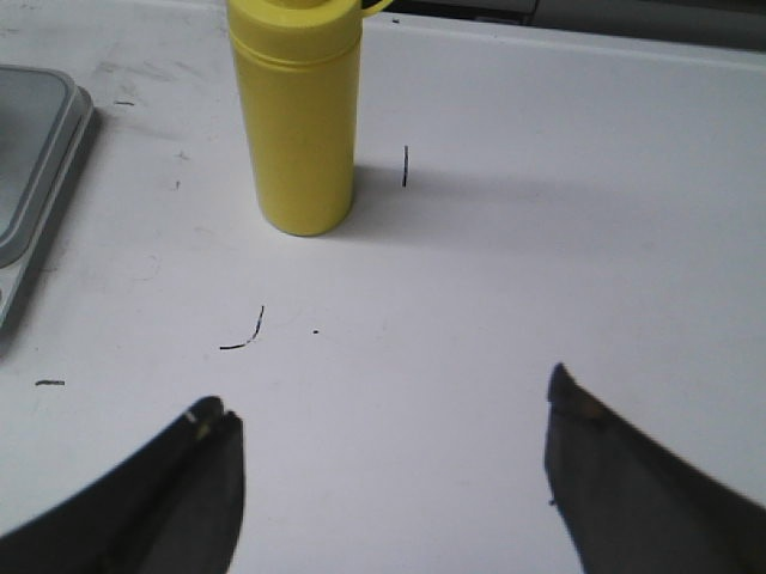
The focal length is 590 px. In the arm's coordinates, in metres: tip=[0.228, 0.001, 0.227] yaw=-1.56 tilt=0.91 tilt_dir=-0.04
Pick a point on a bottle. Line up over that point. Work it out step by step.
Bottle: pixel (293, 47)
Where the gripper would land: (369, 558)
Offset right in the image ≈ -0.035 m
Offset up in the image ≈ 0.185 m
Image right, in the arm's axes = (cos(yaw), sin(yaw)) = (cos(-1.56), sin(-1.56)) = (0.011, -1.000)
Image up, in the arm's axes = (-sin(yaw), cos(yaw)) = (1.000, 0.011)
Move = offset right × image right + offset up × image up = -0.035 × (0.011, -1.000) + 0.185 × (1.000, 0.011) = (0.185, 0.037) m
Target = tip + move = (0.228, 0.001) + (0.185, 0.037) = (0.413, 0.038) m
Distance to move = √(0.185² + 0.037²) = 0.189 m
Lined up to begin with (within 0.02 m)? 0.189 ≥ 0.02, so no
